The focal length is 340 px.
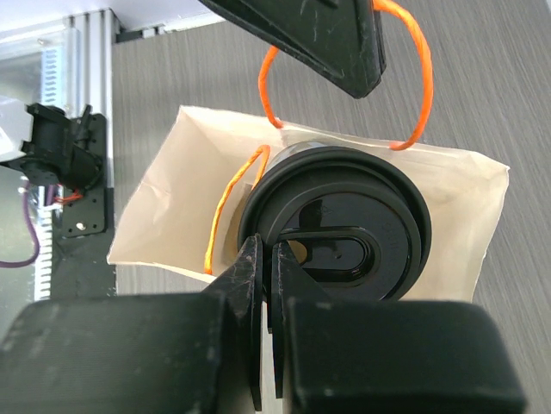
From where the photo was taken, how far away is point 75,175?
472mm

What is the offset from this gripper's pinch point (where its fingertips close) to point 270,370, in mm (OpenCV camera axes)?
(-5, 195, 288)

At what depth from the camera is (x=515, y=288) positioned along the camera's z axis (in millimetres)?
424

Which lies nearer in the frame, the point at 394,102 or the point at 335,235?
the point at 335,235

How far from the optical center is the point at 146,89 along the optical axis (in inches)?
22.11

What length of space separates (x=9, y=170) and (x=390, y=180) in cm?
64.3

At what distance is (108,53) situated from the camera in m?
0.589

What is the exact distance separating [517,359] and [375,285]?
38.5 centimetres

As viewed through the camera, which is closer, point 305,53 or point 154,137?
point 305,53

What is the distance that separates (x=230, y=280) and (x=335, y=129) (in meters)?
0.443

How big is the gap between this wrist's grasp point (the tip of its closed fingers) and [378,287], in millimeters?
53

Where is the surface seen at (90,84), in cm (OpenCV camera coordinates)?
(-32.0, -20.9, 57.5)

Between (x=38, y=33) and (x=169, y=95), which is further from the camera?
(x=38, y=33)

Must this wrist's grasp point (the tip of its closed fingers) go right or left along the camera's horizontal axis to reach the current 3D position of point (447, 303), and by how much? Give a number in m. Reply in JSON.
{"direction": "right", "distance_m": 0.020}

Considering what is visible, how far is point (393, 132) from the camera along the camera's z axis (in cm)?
49.1

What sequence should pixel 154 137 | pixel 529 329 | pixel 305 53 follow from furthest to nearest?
pixel 154 137
pixel 529 329
pixel 305 53

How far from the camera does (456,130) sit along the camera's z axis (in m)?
0.481

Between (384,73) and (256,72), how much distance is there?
20.1 centimetres

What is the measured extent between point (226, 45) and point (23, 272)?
482 mm

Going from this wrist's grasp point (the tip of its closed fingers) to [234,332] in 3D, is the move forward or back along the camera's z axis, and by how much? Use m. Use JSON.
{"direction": "back", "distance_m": 0.103}

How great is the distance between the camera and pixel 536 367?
402mm

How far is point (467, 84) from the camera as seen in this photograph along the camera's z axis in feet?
1.623

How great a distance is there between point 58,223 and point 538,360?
68.2 cm

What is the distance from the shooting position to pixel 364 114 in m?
0.503

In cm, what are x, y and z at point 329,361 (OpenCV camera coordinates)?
(0.5, 1.4, 3.1)

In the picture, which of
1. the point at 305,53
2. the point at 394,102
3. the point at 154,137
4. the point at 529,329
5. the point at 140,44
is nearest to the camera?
the point at 305,53

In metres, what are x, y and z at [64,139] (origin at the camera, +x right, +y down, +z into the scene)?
(-0.271, -0.085, 0.425)
